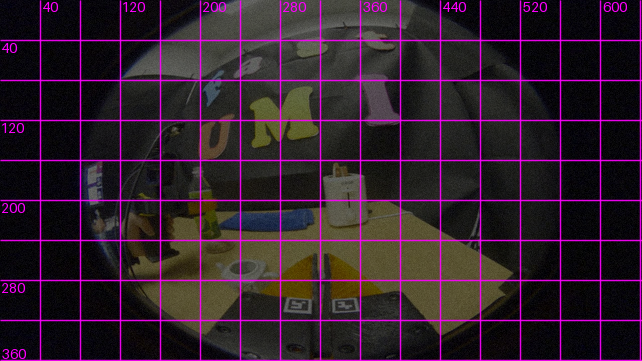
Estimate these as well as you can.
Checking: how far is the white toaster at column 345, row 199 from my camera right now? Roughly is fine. Around 46 cm.
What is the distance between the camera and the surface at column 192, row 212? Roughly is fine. Around 22 cm.
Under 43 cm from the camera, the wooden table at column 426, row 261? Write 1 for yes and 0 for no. 1
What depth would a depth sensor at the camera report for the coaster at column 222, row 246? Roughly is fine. Around 33 cm.
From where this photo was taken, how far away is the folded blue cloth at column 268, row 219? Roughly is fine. Around 55 cm.
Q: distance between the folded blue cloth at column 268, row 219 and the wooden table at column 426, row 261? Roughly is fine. Around 51 cm.
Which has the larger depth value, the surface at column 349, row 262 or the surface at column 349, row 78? The surface at column 349, row 78.
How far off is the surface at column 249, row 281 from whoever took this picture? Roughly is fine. Around 14 cm.
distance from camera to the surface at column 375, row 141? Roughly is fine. Around 63 cm.
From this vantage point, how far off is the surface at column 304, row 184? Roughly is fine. Around 70 cm.
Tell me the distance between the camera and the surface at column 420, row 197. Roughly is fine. Around 60 cm.
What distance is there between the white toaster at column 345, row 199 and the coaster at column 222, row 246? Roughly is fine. Around 38 cm.
